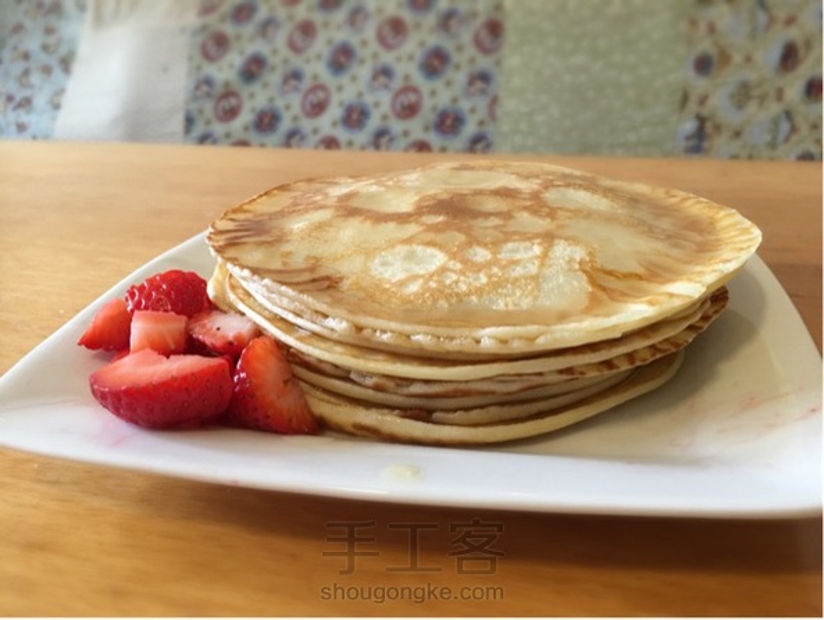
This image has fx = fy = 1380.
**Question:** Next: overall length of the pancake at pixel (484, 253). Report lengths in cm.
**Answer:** 14.3 centimeters.

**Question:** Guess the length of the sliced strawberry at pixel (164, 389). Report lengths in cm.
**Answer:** 3.4 centimeters.

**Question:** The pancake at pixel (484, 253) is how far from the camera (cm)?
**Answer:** 36.2 centimeters.

